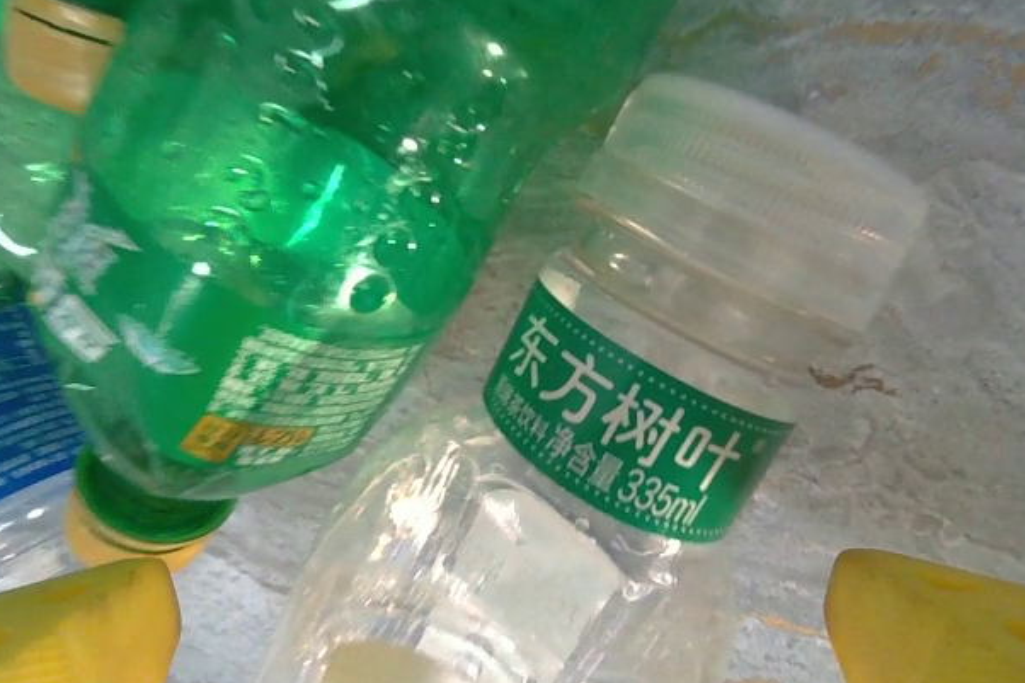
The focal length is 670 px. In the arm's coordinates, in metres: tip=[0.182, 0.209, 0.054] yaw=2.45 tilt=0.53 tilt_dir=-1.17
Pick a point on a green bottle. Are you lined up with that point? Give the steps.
Green bottle: pixel (326, 109)
Where the gripper would land: (591, 487)
Offset right in the image ≈ -0.017 m
Offset up in the image ≈ 0.064 m
Image right, in the arm's axes = (cos(yaw), sin(yaw)) = (cos(2.45), sin(2.45)) = (-0.770, 0.638)
Image up, in the arm's axes = (-sin(yaw), cos(yaw)) = (-0.638, -0.770)
Move = offset right * image right + offset up * image up = -0.017 * (-0.770, 0.638) + 0.064 * (-0.638, -0.770) = (-0.028, -0.060) m
Goal = tip + move = (0.182, 0.209) + (-0.028, -0.060) = (0.154, 0.149) m
Length of the move = sqrt((-0.028)^2 + (-0.060)^2) = 0.066 m
Lined up (within 0.02 m)? 0.066 >= 0.02, so no
